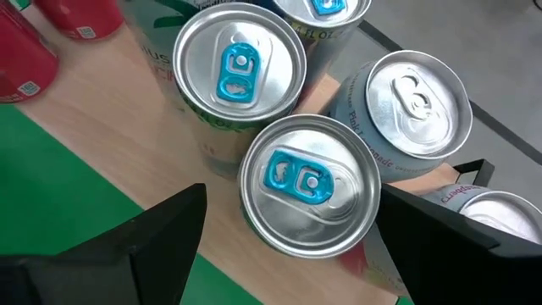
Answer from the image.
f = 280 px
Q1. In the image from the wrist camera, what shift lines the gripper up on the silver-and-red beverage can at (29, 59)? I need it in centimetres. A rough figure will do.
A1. I'd say 18 centimetres left and 5 centimetres up.

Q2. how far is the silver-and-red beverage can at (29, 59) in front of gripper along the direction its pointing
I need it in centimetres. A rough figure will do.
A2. I'd say 10 centimetres.

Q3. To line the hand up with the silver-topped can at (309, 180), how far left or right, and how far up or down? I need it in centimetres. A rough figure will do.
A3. That's 0 centimetres right and 1 centimetre up.

